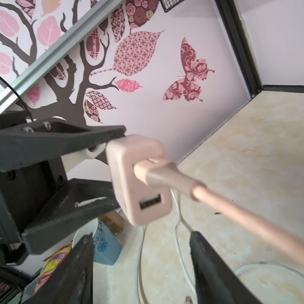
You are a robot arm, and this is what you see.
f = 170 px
the spot at (150, 243) depth from viewpoint (centimeters): 41.5
the spot at (146, 207) depth from viewpoint (centimeters): 10.6
the spot at (197, 32) depth from viewpoint (centimeters): 50.3
